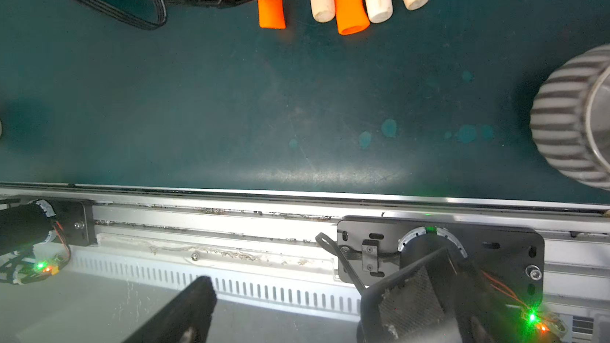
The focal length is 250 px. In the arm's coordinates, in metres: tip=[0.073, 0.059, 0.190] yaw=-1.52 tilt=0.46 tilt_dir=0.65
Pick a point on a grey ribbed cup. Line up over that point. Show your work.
Grey ribbed cup: pixel (580, 127)
Going straight down, the gripper lands at: (370, 188)
Gap right in the image ≈ 0.145 m
Gap up in the image ≈ 0.061 m
Image right, in the arm's axes = (cos(yaw), sin(yaw)) = (cos(-1.52), sin(-1.52)) = (0.051, -0.999)
Image up, in the arm's axes = (-sin(yaw), cos(yaw)) = (0.999, 0.051)
Move = gap right · image right + gap up · image up = 0.145 · (0.051, -0.999) + 0.061 · (0.999, 0.051) = (0.068, -0.142) m
Goal = tip + move = (0.073, 0.059) + (0.068, -0.142) = (0.141, -0.083) m
Distance to move = √(0.068² + (-0.142)²) = 0.157 m
Lined up before moving (within 0.02 m)? 0.157 ≥ 0.02, so no
